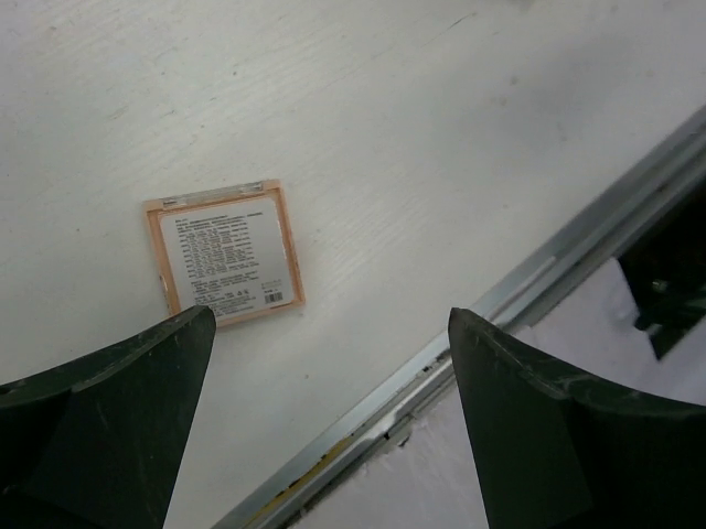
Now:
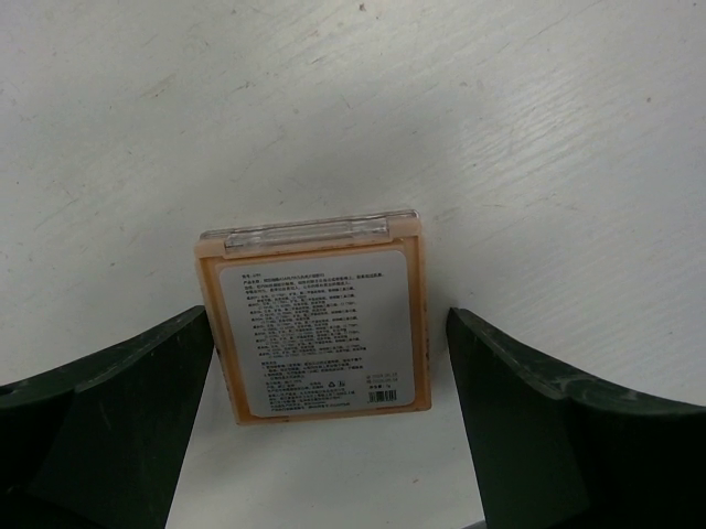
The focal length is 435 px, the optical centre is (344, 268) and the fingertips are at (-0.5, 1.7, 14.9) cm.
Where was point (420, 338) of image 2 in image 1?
[291, 253]
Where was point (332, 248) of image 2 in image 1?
[231, 198]
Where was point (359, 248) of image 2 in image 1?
[246, 198]
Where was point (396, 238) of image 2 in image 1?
[267, 190]
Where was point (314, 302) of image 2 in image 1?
[223, 234]
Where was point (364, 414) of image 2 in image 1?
[263, 314]
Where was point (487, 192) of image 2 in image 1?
[313, 167]
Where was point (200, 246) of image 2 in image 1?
[146, 203]
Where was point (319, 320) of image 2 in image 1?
[227, 247]
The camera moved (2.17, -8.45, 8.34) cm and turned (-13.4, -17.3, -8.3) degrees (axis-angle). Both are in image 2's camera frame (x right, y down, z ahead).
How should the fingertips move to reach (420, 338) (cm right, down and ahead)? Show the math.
Same point in image 1: (291, 253)
Lens distortion: small
With the camera's turn undone = (291, 253) rotated by (13.4, 17.3, 8.3) degrees = (435, 149)
Shift in y = 149 - 338 = -189 px
Pixels from centre = 149 - 268 = -119 px
Depth = (focal length * move down - pixels from centre * move ahead) / shift = (435 * (-8.45) - (-119) * 8.34) / (-189) = (-3675.75 - (-992.46)) / (-189) = -2683.29 / (-189) = 14.2 cm
Right of the camera = (x - centre x) * depth / focal length = (420 - 344) * 14.2 / 435 = 2.5 cm
Down from the camera = (y - centre y) * depth / focal length = (338 - 268) * 14.2 / 435 = 2.3 cm
Offset = (right, down, depth) - fingertips = (2.5, 2.3, 14.2) - (-0.5, 1.7, 14.9) = (3.0, 0.6, -0.7) cm
Would the fingertips close on that exact spot? maybe
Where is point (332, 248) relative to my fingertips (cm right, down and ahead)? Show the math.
Same point in image 1: (231, 198)
Lens distortion: small
With the camera's turn undone = (231, 198) rotated by (13.4, 17.3, 8.3) degrees = (381, 84)
Shift in y = 84 - 248 = -164 px
Pixels from centre = 84 - 268 = -184 px
Depth = (focal length * move down - pixels from centre * move ahead) / shift = (435 * (-8.45) - (-184) * 8.34) / (-164) = (-3675.75 - (-1534.56)) / (-164) = -2141.19 / (-164) = 13.1 cm
Right of the camera = (x - centre x) * depth / focal length = (332 - 344) * 13.1 / 435 = -0.4 cm
Down from the camera = (y - centre y) * depth / focal length = (248 - 268) * 13.1 / 435 = -0.6 cm
Offset = (right, down, depth) - fingertips = (-0.4, -0.6, 13.1) - (-0.5, 1.7, 14.9) = (0.1, -2.3, -1.8) cm
Would the fingertips close on that exact spot? no
